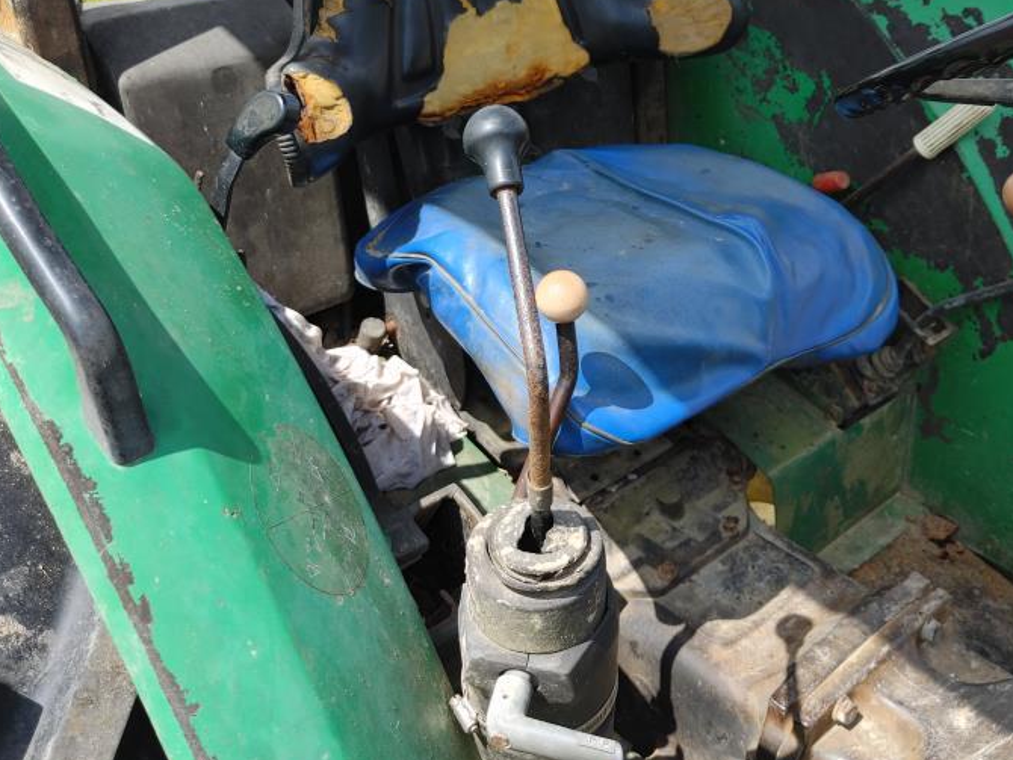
Query: Is the hydraulic control lever at (535,302) small enough across to fit a 6.2 centimetres opening?
(a) Yes
(b) No
Result: a
Query: Can you tell how far the blue vinyl seat cushion is from the camera?
(a) 264 centimetres
(b) 88 centimetres
(c) 153 centimetres
(d) 51 centimetres
Result: c
Query: Which object, the blue vinyl seat cushion or the hydraulic control lever at (535,302), has the longer longest side?
(a) the hydraulic control lever
(b) the blue vinyl seat cushion
Result: b
